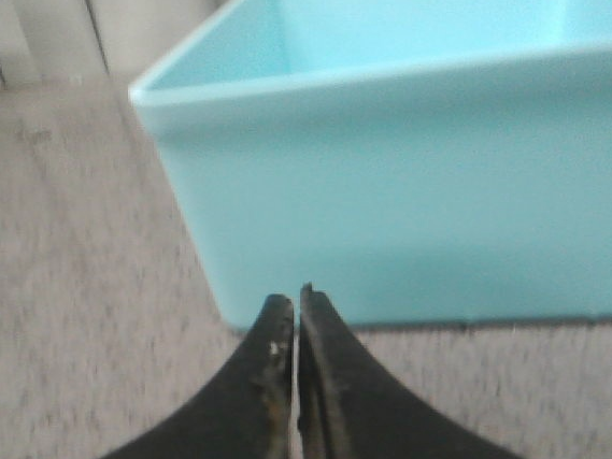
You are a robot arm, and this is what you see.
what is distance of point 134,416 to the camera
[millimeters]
~194 mm.
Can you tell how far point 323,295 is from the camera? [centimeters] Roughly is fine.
~12 cm.
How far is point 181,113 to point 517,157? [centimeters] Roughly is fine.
~10 cm.
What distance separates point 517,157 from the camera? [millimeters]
~163 mm.
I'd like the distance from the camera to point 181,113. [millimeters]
~163 mm.
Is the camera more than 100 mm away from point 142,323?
Yes.
